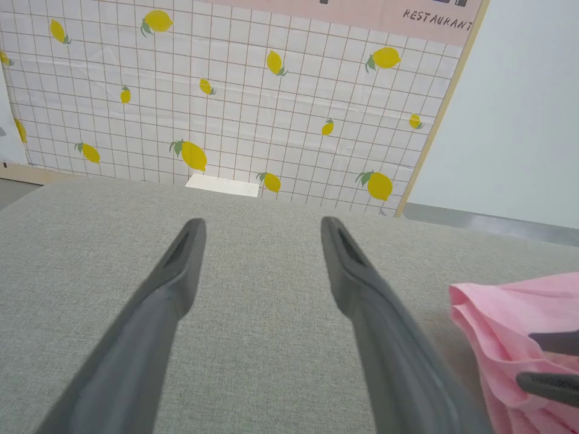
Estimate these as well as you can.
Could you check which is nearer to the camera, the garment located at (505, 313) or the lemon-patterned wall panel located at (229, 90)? Closer: the garment
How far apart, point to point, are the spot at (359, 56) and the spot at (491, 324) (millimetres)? I'd say 731 millimetres.
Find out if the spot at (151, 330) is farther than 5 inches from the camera No
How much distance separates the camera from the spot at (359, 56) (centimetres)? Close to 75.8 centimetres.
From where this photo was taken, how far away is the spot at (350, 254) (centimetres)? The camera is 9.4 centimetres from the spot at (350, 254).
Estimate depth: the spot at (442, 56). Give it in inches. About 30.3 inches from the camera.
